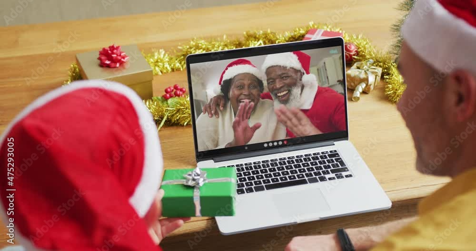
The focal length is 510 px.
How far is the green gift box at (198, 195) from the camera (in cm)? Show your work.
Endpoints: (160, 188), (236, 186)
True span ≈ 15.1 cm
Span in the image = √((236 − 160)² + (188 − 186)²) = 76 px
Distance from the camera = focal length × true span / span in the image = 510 × 15.1 / 76 = 101.3 cm
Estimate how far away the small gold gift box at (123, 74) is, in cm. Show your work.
Endpoints: (76, 54), (153, 80)
True span ≈ 22.4 cm
Span in the image = √((153 − 76)² + (80 − 54)²) = 81 px
Distance from the camera = focal length × true span / span in the image = 510 × 22.4 / 81 = 141.0 cm
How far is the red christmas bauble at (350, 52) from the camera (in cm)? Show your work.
Endpoints: (349, 42), (350, 63)
True span ≈ 6.4 cm
Span in the image = √((350 − 349)² + (63 − 42)²) = 21 px
Distance from the camera = focal length × true span / span in the image = 510 × 6.4 / 21 = 155.4 cm
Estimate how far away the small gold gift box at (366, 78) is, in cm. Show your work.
Endpoints: (357, 61), (357, 101)
True span ≈ 11.3 cm
Span in the image = 101 − 61 = 40 px
Distance from the camera = focal length × true span / span in the image = 510 × 11.3 / 40 = 144.1 cm
